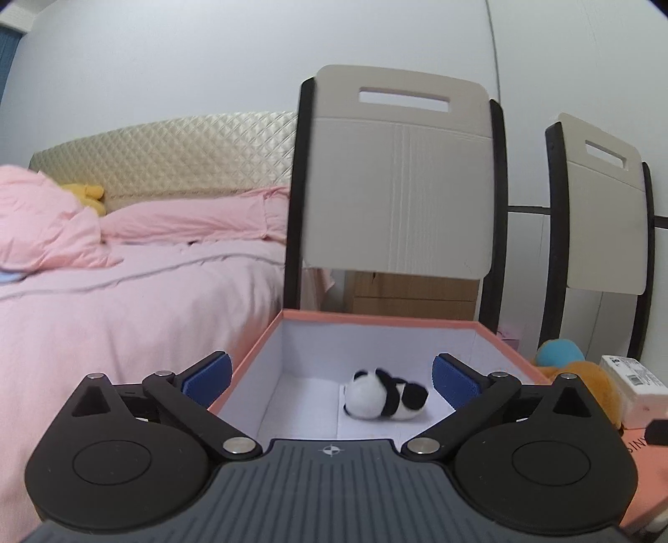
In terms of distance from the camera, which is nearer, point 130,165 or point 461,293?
point 461,293

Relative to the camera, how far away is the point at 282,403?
38.6 cm

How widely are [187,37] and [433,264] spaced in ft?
5.303

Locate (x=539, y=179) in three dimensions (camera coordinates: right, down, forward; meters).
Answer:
(0.776, -0.375, 0.935)

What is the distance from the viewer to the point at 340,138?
43.2cm

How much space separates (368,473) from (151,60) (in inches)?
71.82

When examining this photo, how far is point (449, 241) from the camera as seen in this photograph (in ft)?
1.434

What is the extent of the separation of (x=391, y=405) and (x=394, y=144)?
364 millimetres

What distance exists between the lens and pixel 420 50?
1113 mm

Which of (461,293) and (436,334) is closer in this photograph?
(436,334)

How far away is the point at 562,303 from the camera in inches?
16.77

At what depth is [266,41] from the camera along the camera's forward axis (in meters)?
1.112

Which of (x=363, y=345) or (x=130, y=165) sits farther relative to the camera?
(x=130, y=165)

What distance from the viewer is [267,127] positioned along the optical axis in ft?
3.670

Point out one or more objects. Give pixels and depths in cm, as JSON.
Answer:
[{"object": "pink bed", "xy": [134, 284], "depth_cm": 31.3}, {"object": "panda plush", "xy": [384, 395], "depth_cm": 36.6}, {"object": "open pink box", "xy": [378, 320], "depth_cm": 43.9}]

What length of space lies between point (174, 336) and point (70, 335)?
3.45 inches

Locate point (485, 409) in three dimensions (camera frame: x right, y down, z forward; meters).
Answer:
(0.042, 0.035, 0.073)

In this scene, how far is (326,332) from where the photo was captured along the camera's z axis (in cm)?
44.4
